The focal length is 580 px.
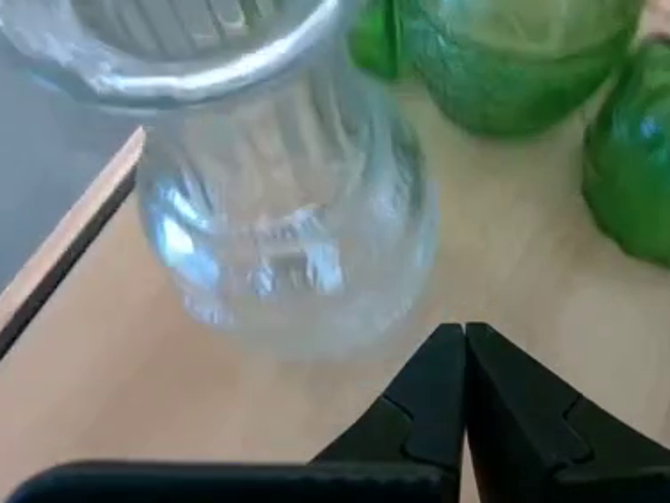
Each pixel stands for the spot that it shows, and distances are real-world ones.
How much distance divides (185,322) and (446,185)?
9.9 centimetres

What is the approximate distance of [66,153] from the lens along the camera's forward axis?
1334mm

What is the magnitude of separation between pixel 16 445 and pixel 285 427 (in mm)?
82

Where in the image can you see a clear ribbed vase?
(262, 157)

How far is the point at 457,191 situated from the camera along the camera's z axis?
0.651 ft

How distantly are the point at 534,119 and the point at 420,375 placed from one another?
13.3 cm

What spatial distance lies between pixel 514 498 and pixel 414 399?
18 mm

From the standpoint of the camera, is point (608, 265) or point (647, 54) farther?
point (608, 265)

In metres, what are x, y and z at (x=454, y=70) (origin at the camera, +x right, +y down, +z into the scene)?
(0.037, -0.057, 0.176)

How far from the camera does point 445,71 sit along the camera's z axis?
17.9 cm

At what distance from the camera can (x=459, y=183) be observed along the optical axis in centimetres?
19.9

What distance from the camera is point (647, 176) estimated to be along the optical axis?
0.520ft

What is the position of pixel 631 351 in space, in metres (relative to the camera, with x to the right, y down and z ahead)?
(0.095, 0.032, 0.173)

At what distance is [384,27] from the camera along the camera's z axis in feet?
0.636

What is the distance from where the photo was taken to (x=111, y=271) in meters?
0.205

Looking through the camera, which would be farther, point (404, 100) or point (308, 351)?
point (404, 100)

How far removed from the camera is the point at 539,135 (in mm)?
199

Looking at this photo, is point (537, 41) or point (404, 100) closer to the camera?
point (537, 41)
